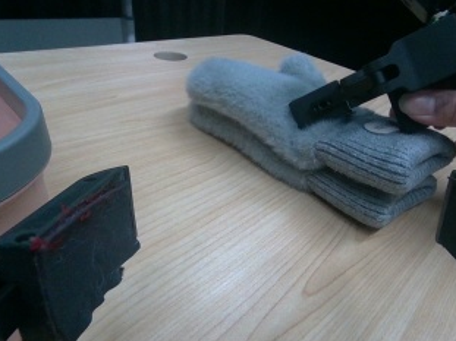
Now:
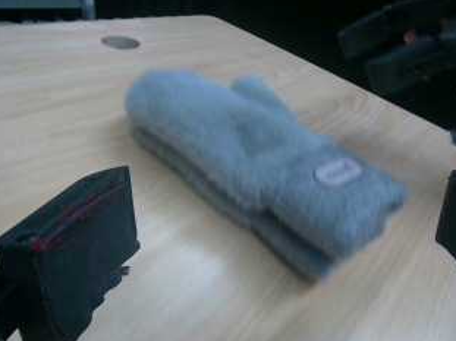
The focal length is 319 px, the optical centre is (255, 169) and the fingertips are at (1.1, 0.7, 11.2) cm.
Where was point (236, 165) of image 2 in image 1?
[292, 128]
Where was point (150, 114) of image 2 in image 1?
[213, 90]
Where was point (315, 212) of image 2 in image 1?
[371, 153]
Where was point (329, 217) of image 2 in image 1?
[381, 154]
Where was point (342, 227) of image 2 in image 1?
[395, 161]
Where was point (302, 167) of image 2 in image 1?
[351, 124]
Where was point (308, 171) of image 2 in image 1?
[357, 126]
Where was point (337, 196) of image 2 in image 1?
[387, 139]
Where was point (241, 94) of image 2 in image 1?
[292, 74]
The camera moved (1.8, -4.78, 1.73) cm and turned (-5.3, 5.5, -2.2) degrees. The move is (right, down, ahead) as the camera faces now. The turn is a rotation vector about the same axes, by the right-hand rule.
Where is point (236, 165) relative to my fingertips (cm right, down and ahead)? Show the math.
Match in image 1: (292, 128)
Lens distortion: small
Corrected for the turn = (292, 128) rotated by (5.3, -5.5, 2.2) degrees = (264, 99)
Disparity in y = 99 - 165 = -66 px
Pixels from centre = 99 - 169 = -70 px
Depth = (focal length * move down - pixels from centre * move ahead) / disparity = (319 * (-4.78) - (-70) * 1.73) / (-66) = (-1524.82 - (-121.1)) / (-66) = -1403.72 / (-66) = 21.3 cm
Right of the camera = (x - centre x) * depth / focal length = (236 - 255) * 21.3 / 319 = -1.3 cm
Down from the camera = (y - centre y) * depth / focal length = (165 - 169) * 21.3 / 319 = -0.3 cm
From the fingertips = (right, down, depth) - fingertips = (-1.3, -0.3, 21.3) - (1.1, 0.7, 11.2) = (-2.4, -1.0, 10.1) cm
Between the fingers? no
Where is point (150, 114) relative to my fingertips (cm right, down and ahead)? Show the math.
Match in image 1: (213, 90)
Lens distortion: small
Corrected for the turn = (213, 90) rotated by (5.3, -5.5, 2.2) degrees = (183, 54)
Disparity in y = 54 - 114 = -60 px
Pixels from centre = 54 - 169 = -115 px
Depth = (focal length * move down - pixels from centre * move ahead) / disparity = (319 * (-4.78) - (-115) * 1.73) / (-60) = (-1524.82 - (-198.95)) / (-60) = -1325.87 / (-60) = 22.1 cm
Right of the camera = (x - centre x) * depth / focal length = (150 - 255) * 22.1 / 319 = -7.3 cm
Down from the camera = (y - centre y) * depth / focal length = (114 - 169) * 22.1 / 319 = -3.8 cm
From the fingertips = (right, down, depth) - fingertips = (-7.3, -3.8, 22.1) - (1.1, 0.7, 11.2) = (-8.4, -4.5, 10.9) cm
Between the fingers? no
